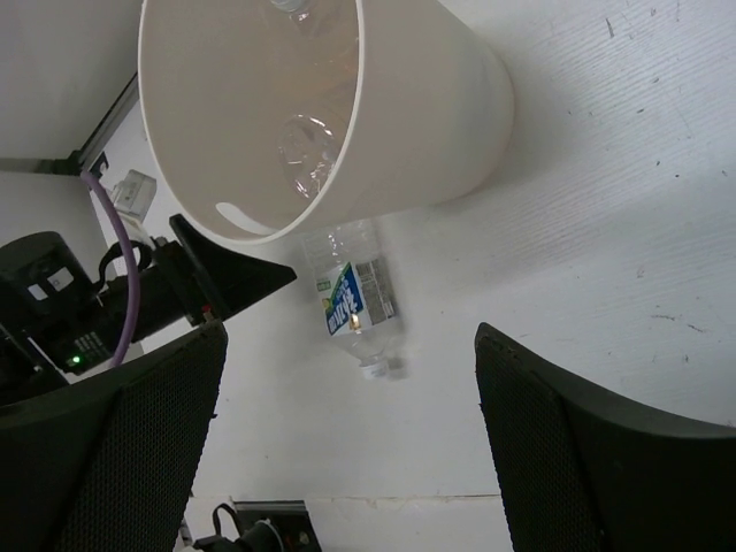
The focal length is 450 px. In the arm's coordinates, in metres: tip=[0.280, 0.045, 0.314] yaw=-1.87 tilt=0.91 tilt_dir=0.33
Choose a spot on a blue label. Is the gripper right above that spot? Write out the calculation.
Blue label: at (346, 301)
Where the gripper would land: (575, 250)
Error right in the image: about -0.204 m
Error up in the image: about -0.065 m
Image right, in the arm's axes = (cos(yaw), sin(yaw)) = (cos(-1.87), sin(-1.87)) = (-0.295, -0.956)
Image up, in the arm's axes = (-sin(yaw), cos(yaw)) = (0.956, -0.295)
Move = error right * image right + error up * image up = -0.204 * (-0.295, -0.956) + (-0.065) * (0.956, -0.295) = (-0.002, 0.214) m
New position = tip + move = (0.280, 0.045) + (-0.002, 0.214) = (0.278, 0.259) m
Length of the move = sqrt((-0.002)^2 + 0.214^2) = 0.214 m
Lined up (within 0.02 m)? 0.214 >= 0.02, so no
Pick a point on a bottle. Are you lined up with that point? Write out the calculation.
Bottle: at (357, 336)
Where the gripper would land: (575, 250)
Error right in the image: about -0.192 m
Error up in the image: about -0.101 m
Image right, in the arm's axes = (cos(yaw), sin(yaw)) = (cos(-1.87), sin(-1.87)) = (-0.295, -0.956)
Image up, in the arm's axes = (-sin(yaw), cos(yaw)) = (0.956, -0.295)
Move = error right * image right + error up * image up = -0.192 * (-0.295, -0.956) + (-0.101) * (0.956, -0.295) = (-0.040, 0.213) m
New position = tip + move = (0.280, 0.045) + (-0.040, 0.213) = (0.240, 0.258) m
Length of the move = sqrt((-0.040)^2 + 0.213^2) = 0.217 m
Lined up (within 0.02 m)? 0.217 >= 0.02, so no
